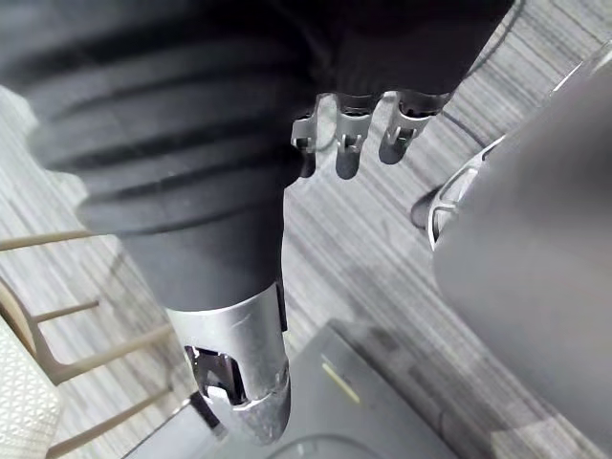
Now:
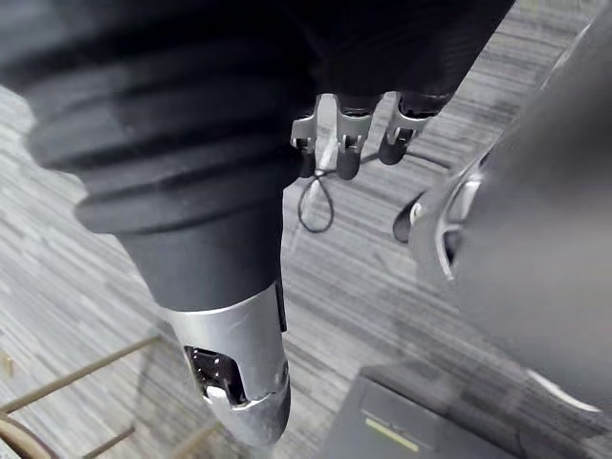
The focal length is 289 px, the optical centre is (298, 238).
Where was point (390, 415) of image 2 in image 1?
[343, 366]
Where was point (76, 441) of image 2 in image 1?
[35, 296]
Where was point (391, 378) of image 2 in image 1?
[353, 336]
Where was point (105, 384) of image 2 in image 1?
[77, 254]
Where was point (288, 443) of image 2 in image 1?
hidden
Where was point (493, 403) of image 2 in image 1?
[433, 384]
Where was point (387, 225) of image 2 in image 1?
[408, 199]
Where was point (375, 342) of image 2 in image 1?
[351, 302]
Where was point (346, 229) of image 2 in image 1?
[366, 187]
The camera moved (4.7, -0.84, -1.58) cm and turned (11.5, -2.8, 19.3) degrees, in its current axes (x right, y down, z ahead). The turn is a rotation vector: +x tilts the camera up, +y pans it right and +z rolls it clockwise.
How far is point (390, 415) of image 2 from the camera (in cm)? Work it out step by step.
Match in image 1: (343, 366)
Lens distortion: small
With the camera's turn undone = (343, 366) rotated by (-11.5, 2.8, -19.3) degrees = (419, 416)
Parallax in x = 419 - 390 = 29 px
Pixels from centre = 419 - 298 = 121 px
Depth = (focal length · move right - pixels from centre · move ahead) / parallax = (289 · 4.7 - 121 · (-1.58)) / 29 = (1358.3 - (-191.18)) / 29 = 1549.48 / 29 = 53.4 cm
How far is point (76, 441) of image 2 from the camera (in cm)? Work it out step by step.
Match in image 1: (35, 296)
Lens distortion: small
With the camera's turn undone = (35, 296) rotated by (-11.5, 2.8, -19.3) degrees = (82, 443)
Parallax in x = 82 - 76 = 6 px, too small to triangulate
Estimated depth ≈ 117.0 cm
